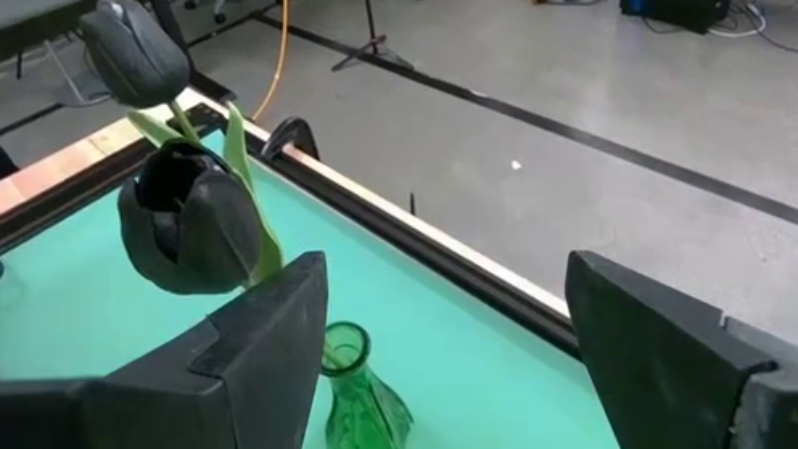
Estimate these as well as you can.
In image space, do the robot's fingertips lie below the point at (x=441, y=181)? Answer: Yes
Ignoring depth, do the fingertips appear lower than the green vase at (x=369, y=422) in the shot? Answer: No
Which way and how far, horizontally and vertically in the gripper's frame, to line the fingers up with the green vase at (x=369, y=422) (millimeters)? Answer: Left: 37 millimeters / down: 209 millimeters
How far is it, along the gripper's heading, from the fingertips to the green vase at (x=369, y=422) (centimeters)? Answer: Roughly 16.7 centimeters
